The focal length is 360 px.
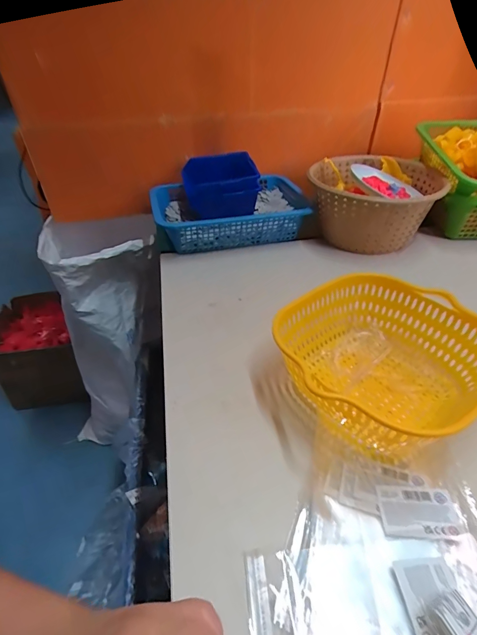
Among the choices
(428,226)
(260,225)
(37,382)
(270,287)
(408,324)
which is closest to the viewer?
(408,324)

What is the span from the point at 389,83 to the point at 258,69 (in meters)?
0.277

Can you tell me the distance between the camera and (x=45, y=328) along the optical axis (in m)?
1.206

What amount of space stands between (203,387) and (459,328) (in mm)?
287

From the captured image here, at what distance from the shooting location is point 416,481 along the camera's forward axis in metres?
0.316

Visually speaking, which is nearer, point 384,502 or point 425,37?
point 384,502

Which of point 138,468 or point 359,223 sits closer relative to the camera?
point 359,223

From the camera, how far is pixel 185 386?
40.3cm

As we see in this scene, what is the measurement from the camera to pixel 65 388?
1234 millimetres

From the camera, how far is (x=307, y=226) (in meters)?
0.674

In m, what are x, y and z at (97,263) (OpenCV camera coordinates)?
(-0.278, -0.106, 0.709)

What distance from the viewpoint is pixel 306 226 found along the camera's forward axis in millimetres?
673

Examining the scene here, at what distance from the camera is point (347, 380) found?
0.407 m

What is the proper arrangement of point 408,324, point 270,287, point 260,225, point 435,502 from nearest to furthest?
point 435,502 → point 408,324 → point 270,287 → point 260,225

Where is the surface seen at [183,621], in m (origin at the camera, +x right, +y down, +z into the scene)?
(-0.033, 0.181, 0.214)

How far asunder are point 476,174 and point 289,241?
349 mm

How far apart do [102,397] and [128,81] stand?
2.742ft

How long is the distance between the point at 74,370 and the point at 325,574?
1073 millimetres

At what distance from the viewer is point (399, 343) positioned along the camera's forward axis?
43.5cm

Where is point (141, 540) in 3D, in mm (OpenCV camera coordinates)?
(-147, 338, 544)

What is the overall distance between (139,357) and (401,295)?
0.665 metres

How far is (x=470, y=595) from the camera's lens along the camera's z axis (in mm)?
249

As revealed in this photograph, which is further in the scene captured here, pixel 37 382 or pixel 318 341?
pixel 37 382
